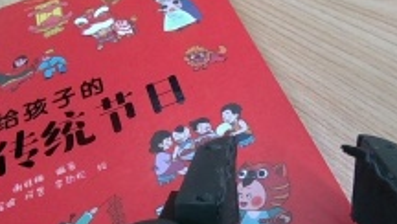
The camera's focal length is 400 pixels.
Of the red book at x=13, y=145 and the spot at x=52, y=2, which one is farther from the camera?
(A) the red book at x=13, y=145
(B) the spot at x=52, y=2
(B) the spot at x=52, y=2
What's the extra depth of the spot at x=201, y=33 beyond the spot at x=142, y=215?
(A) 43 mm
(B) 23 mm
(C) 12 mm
(A) 43 mm
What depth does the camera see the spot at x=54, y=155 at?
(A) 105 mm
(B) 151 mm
(B) 151 mm
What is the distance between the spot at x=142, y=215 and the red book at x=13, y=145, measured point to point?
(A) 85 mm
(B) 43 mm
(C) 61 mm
(C) 61 mm
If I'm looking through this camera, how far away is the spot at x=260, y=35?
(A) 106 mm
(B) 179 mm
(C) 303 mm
(B) 179 mm
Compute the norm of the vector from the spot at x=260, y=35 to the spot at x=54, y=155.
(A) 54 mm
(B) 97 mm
(B) 97 mm
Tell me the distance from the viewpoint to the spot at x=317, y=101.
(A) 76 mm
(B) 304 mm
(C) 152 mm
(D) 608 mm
(C) 152 mm
